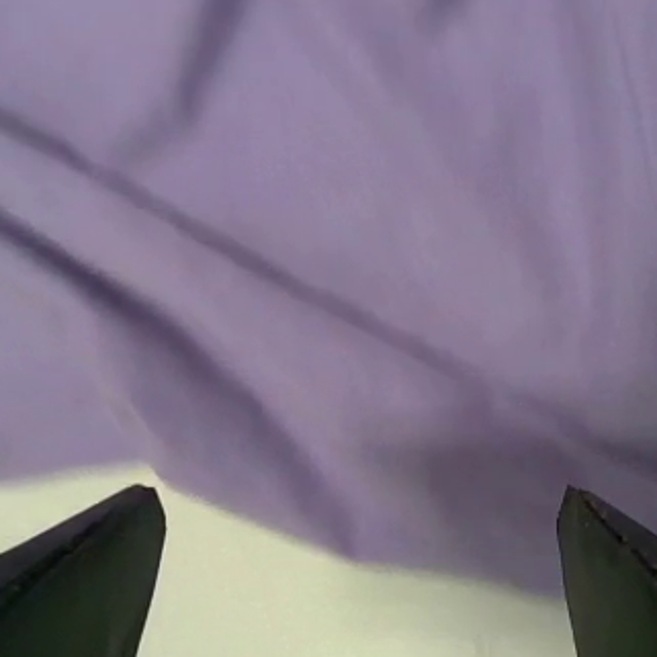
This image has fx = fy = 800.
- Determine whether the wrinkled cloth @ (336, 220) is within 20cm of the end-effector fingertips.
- yes
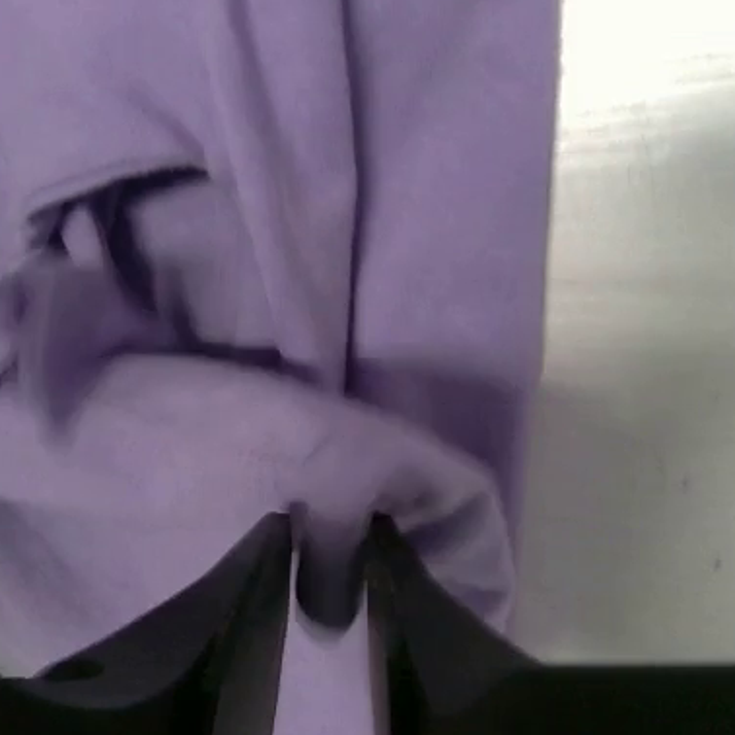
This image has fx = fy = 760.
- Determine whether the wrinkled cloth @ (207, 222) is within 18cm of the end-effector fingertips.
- yes
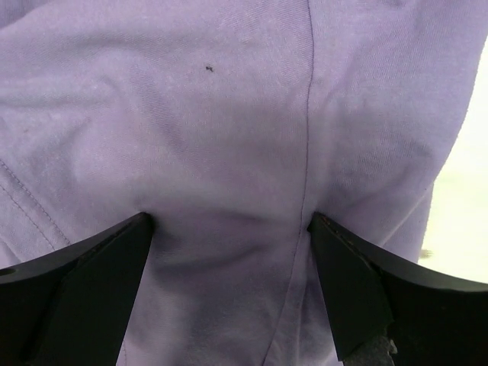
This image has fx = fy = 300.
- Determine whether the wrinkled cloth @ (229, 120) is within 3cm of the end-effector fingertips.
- no
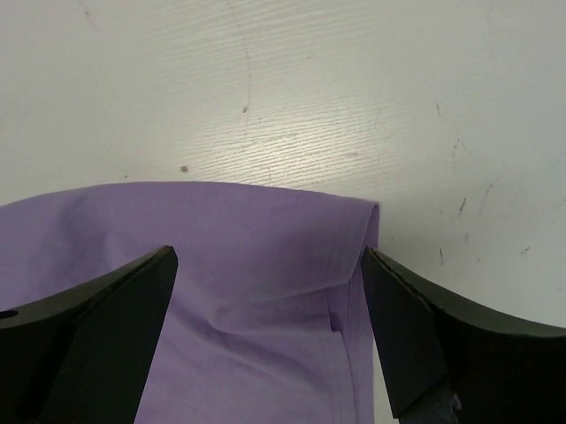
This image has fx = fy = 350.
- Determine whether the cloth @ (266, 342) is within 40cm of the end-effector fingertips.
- yes
